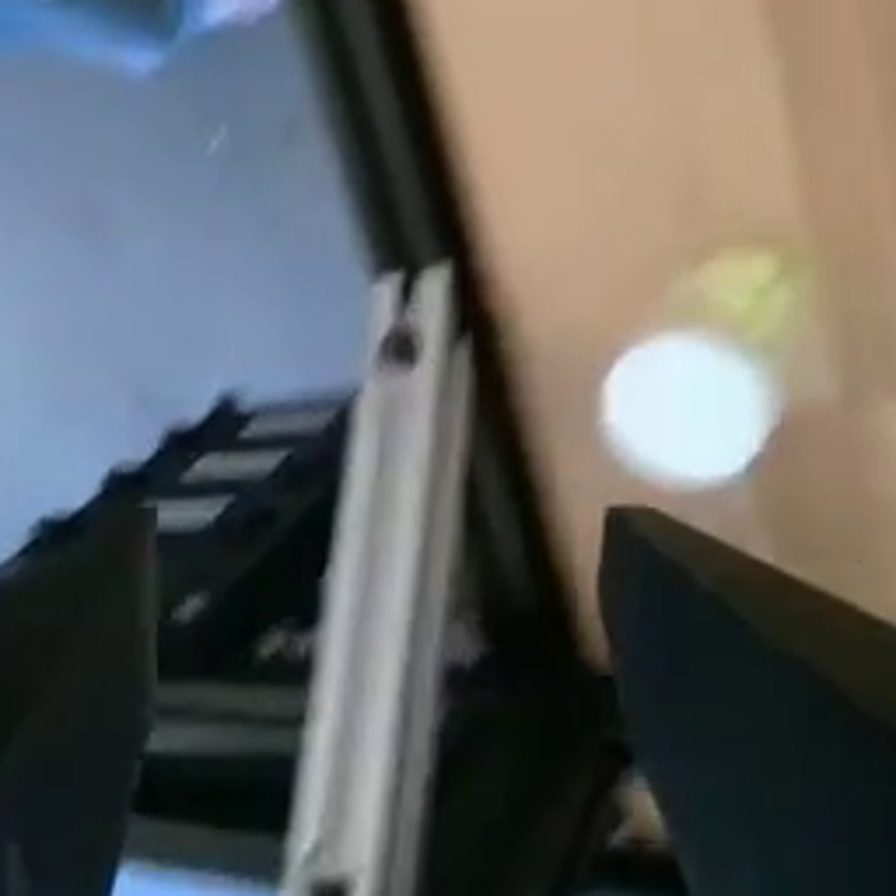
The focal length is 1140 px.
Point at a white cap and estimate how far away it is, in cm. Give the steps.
Position in the image: (691, 393)
Endpoints: (611, 371), (761, 446)
Apparent span = √((761 - 611)² + (446 - 371)²) = 168 px
Actual span ≈ 2.6 cm
Distance = focal length × actual span / apparent span = 1140 × 2.6 / 168 = 17.6 cm
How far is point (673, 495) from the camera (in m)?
0.259
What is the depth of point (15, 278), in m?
1.408
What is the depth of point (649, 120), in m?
0.232
